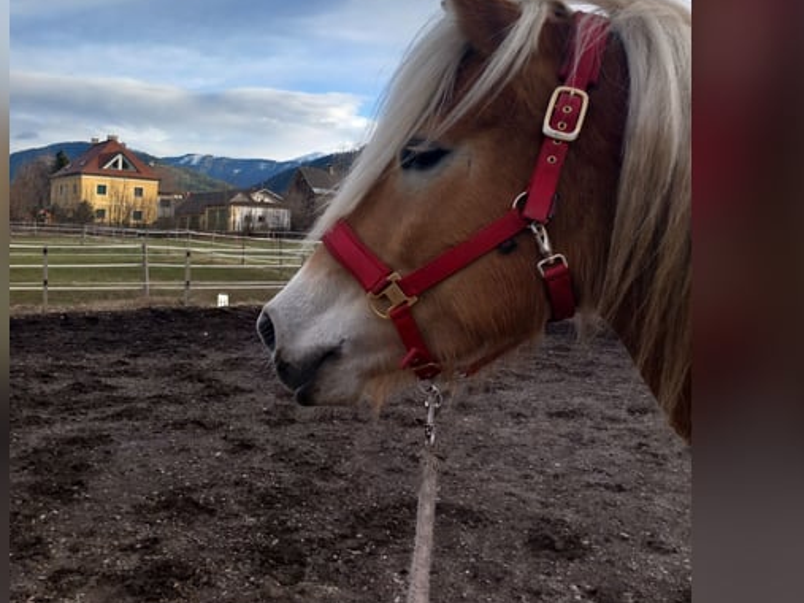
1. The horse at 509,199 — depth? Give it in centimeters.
82.5 centimeters
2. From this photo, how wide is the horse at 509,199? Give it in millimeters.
519 millimeters
